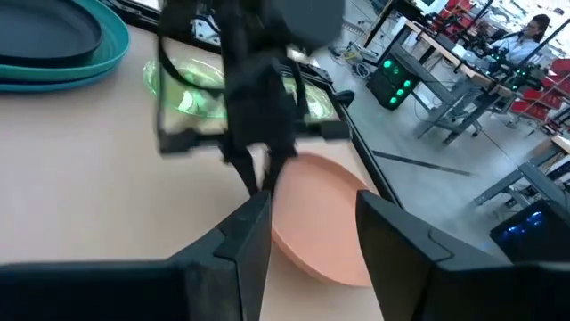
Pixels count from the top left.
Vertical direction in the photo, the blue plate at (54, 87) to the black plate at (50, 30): up.
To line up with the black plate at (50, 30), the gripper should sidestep left.
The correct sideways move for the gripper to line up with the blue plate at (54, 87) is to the left.
